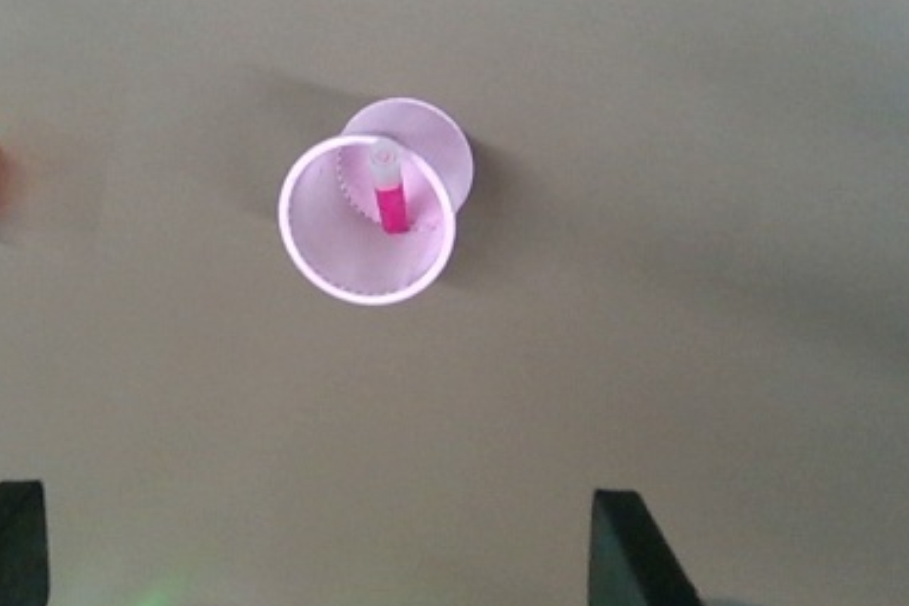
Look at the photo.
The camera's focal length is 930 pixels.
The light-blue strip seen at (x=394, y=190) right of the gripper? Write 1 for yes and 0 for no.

Not visible

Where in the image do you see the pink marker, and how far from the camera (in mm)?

(x=390, y=203), 501 millimetres

